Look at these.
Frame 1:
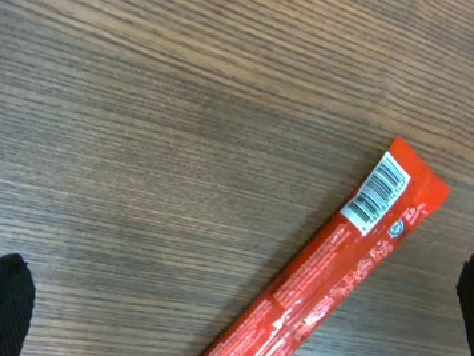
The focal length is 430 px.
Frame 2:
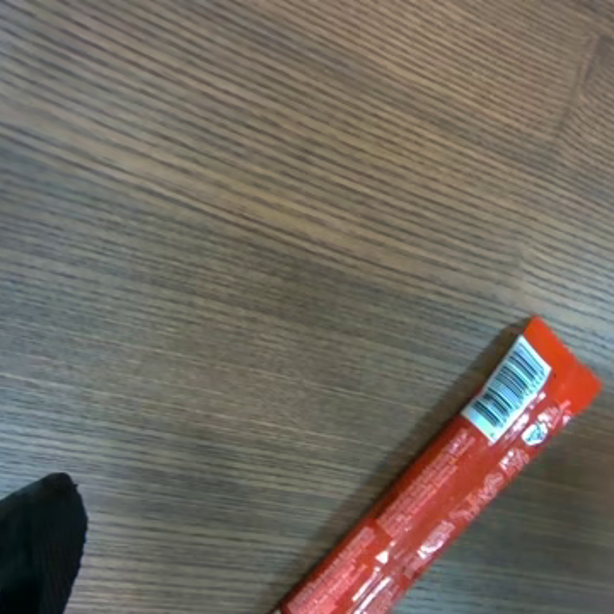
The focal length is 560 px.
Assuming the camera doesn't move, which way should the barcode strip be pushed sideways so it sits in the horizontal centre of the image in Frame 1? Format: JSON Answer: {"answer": "left"}
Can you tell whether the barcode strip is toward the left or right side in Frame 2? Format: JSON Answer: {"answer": "right"}
